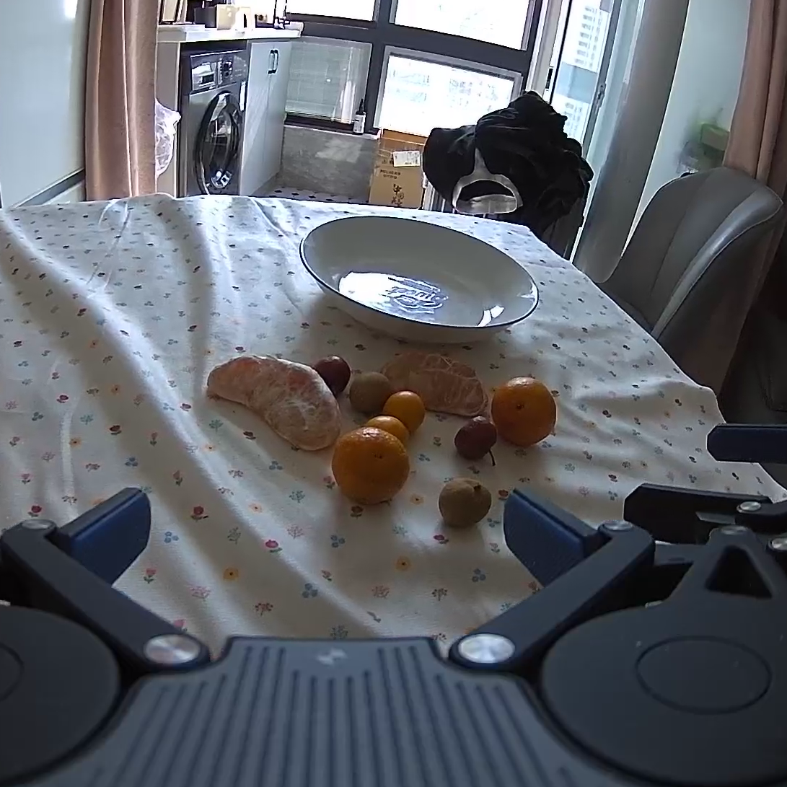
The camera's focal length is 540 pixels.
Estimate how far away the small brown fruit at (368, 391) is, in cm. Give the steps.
Real size ≈ 2.8 cm
Endpoints: (357, 410), (380, 373)
Size in pixels = √((380 - 357)² + (410 - 373)²) = 44 px
Distance = focal length × real size / size in pixels = 540 × 2.8 / 44 = 34.4 cm
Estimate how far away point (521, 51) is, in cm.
236.4
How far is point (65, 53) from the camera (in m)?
0.95
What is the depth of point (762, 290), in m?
1.12
